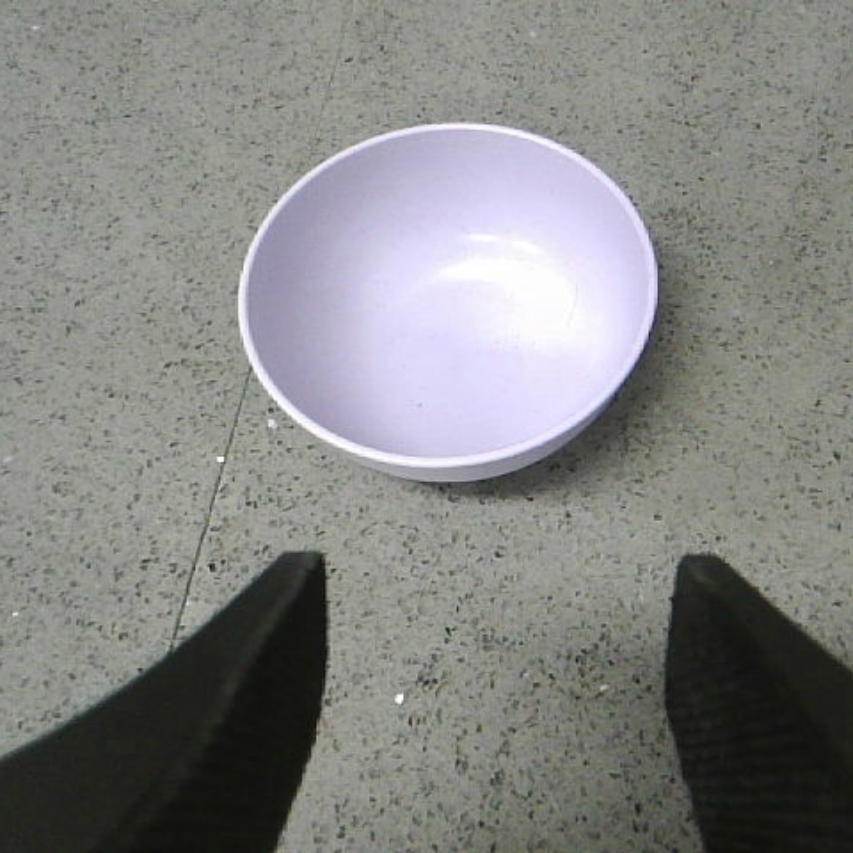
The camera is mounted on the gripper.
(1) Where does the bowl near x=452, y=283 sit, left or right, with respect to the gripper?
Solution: left
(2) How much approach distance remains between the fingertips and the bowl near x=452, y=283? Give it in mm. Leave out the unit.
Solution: 231
